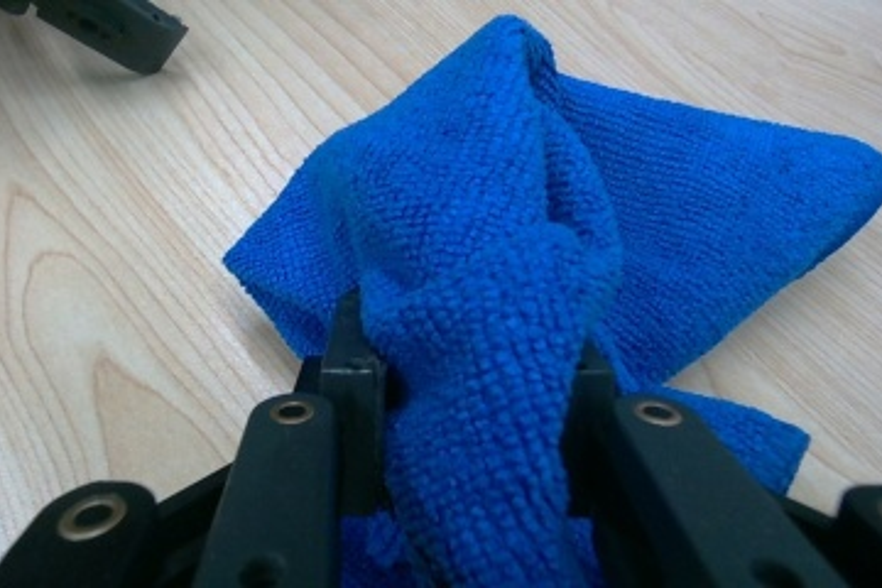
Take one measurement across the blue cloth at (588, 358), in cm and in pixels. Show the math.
Actual size ≈ 12.3 cm
Endpoints: (247, 235), (804, 436)
Apparent size = √((804 - 247)² + (436 - 235)²) = 592 px
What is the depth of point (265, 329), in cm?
14.3
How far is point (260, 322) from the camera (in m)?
0.14
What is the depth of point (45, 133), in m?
0.18
